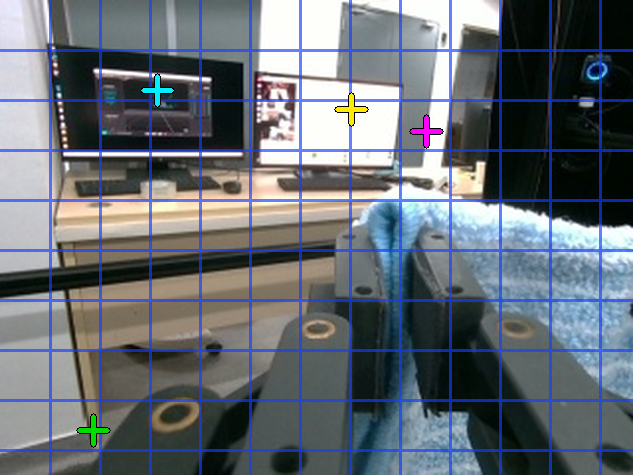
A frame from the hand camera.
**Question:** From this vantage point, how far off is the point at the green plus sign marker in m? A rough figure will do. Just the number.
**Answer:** 1.4

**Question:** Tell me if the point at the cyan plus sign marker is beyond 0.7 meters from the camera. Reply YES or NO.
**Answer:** YES

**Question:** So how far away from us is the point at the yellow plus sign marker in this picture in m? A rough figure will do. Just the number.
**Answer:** 1.7

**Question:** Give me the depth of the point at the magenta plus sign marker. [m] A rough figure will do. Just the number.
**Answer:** 5.0

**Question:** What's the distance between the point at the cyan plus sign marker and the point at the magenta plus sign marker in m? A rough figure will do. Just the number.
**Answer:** 4.1

